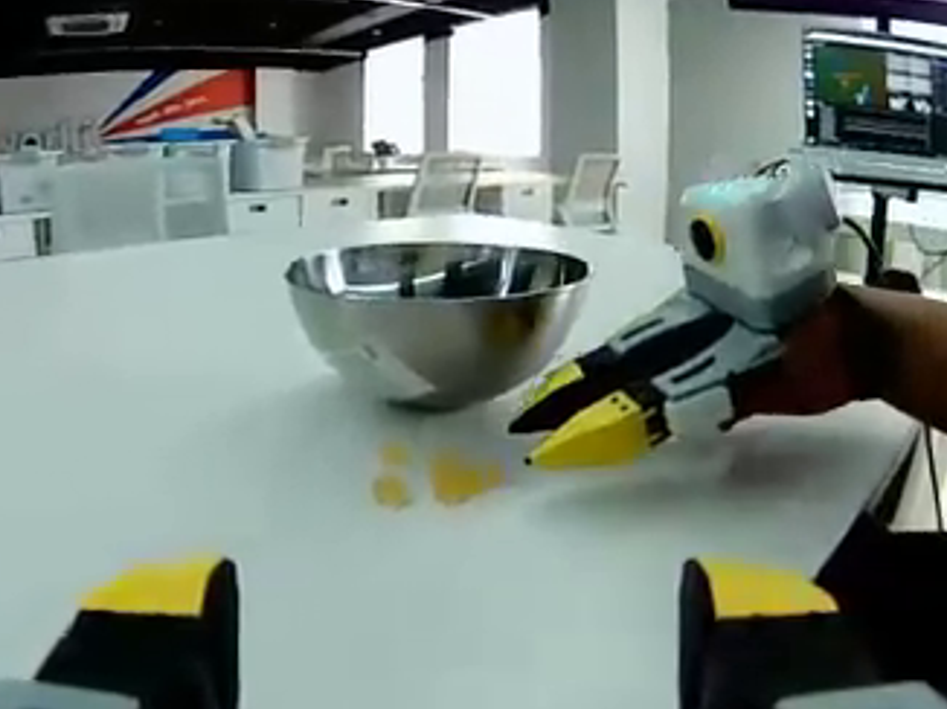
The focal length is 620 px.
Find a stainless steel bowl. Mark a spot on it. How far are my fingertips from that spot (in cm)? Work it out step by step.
Where the fingertips would meet: at (452, 510), depth ≈ 12.4 cm
Stainless steel bowl: at (437, 326), depth ≈ 32.1 cm
Forward = object depth - fingertip depth = 32.1 - 12.4 = 19.7 cm
Right of the fingertips ≈ -1.1 cm
Down from the fingertips ≈ -2.2 cm
Total distance = √(forward² + right² + down²) = √(19.7² + (-1.1)² + (-2.2)²) = 19.9 cm
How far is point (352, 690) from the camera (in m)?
0.17
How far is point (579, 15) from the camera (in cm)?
457.0
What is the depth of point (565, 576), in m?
0.23
